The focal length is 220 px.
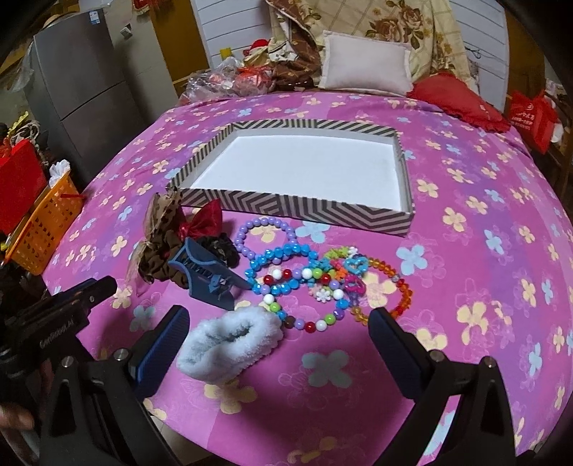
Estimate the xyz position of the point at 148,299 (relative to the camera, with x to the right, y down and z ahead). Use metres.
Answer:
(-0.152, 0.064, 0.223)

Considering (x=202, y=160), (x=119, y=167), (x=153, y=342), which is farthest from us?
(x=119, y=167)

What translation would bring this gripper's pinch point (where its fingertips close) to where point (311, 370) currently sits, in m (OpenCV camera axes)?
(0.027, 0.064, 0.025)

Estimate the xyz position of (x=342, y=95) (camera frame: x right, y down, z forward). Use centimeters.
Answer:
(20.4, -45.9, 53.5)

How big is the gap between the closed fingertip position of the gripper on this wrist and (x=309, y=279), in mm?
70

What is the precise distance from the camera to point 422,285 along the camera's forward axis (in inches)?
6.99

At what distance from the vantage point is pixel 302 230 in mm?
245

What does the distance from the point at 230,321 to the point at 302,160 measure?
0.275 meters

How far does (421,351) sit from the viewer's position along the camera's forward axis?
0.210 ft

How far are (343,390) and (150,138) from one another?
2.764ft

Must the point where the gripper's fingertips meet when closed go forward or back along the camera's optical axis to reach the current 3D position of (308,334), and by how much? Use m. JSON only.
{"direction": "forward", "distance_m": 0.045}

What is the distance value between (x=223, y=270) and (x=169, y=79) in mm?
1686

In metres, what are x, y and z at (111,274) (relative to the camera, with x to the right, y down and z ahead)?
(-0.249, 0.043, 0.260)

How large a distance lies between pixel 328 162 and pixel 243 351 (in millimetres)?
291

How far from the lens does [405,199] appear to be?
0.226m

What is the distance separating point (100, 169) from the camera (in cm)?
94.5

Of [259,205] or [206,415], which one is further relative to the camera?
[259,205]

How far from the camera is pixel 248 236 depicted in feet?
0.832

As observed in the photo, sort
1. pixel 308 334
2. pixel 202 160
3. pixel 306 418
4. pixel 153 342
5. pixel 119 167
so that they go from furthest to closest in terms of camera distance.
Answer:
1. pixel 119 167
2. pixel 202 160
3. pixel 308 334
4. pixel 306 418
5. pixel 153 342

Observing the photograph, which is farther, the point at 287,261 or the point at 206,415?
the point at 287,261

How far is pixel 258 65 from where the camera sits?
31.45 inches

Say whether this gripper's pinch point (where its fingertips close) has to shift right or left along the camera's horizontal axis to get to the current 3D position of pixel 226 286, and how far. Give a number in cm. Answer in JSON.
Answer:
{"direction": "left", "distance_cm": 4.4}

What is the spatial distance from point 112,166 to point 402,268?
32.76 inches

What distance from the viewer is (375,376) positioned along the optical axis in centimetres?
14.0

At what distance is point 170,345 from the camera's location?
8.5cm

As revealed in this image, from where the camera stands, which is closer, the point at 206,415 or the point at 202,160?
the point at 206,415
